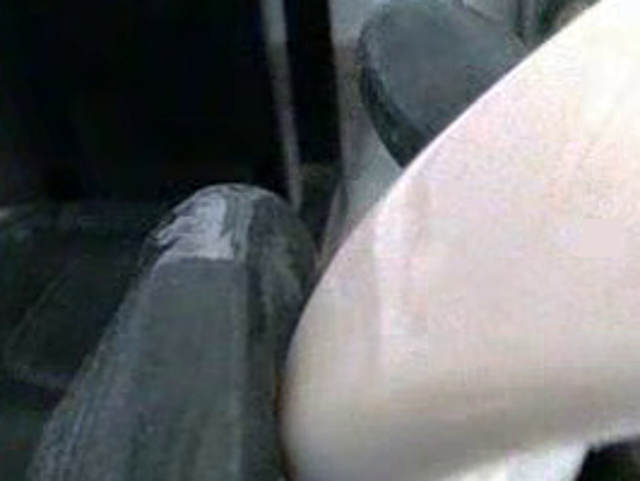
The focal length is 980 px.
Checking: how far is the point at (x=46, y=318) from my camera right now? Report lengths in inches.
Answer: The depth is 34.8 in.
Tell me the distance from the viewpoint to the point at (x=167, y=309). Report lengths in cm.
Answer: 6.8 cm.
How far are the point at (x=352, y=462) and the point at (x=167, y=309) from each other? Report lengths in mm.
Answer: Looks like 17 mm.
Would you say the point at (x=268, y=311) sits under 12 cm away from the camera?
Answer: Yes.
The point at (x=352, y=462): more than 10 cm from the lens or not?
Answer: No.
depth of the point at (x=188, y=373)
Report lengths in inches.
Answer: The point at (x=188, y=373) sits about 2.5 in away.
